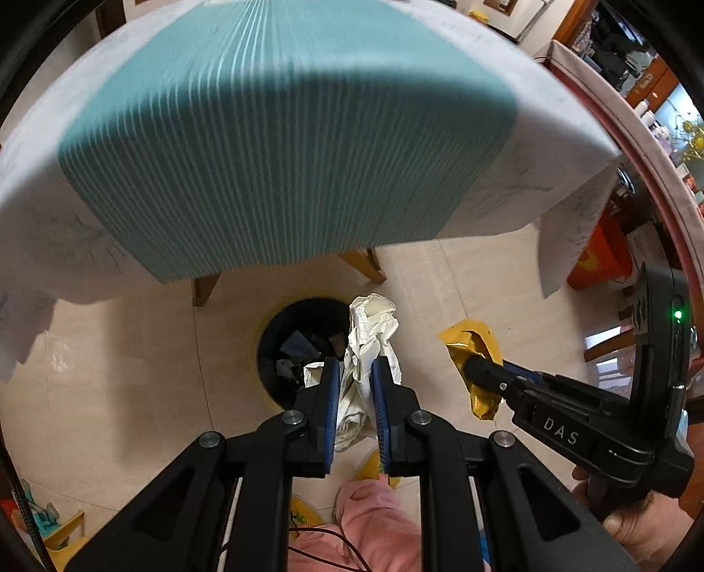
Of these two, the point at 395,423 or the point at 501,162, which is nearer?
the point at 395,423

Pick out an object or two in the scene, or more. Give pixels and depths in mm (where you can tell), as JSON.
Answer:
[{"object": "wrapper", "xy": [473, 337], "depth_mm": 178}, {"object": "orange box", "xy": [601, 258]}, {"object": "crumpled white paper", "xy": [372, 335], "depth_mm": 137}, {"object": "teal striped mat", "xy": [282, 145], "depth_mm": 96}, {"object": "round bin", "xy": [264, 335], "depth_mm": 458}]

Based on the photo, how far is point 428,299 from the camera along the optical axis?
746 millimetres

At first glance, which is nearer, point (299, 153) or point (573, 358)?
point (299, 153)

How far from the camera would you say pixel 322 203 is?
13.7 centimetres

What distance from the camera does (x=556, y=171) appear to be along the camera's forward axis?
144 mm

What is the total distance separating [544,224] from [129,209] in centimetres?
39.3

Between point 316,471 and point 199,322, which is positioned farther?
point 199,322

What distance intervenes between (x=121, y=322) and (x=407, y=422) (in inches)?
34.54

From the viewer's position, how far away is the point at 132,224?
3.95 inches

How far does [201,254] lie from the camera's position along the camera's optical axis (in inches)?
5.81

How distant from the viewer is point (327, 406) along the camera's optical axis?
0.275ft

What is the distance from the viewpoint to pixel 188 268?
159 mm

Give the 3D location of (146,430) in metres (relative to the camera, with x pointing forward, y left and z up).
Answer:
(0.526, 0.569, -0.367)

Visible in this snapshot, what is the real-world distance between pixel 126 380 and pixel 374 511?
732mm

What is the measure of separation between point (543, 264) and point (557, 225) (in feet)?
0.19

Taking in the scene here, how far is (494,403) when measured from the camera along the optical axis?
150 mm

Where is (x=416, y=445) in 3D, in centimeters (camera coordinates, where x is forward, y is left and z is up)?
(6.8, -1.9, -4.2)
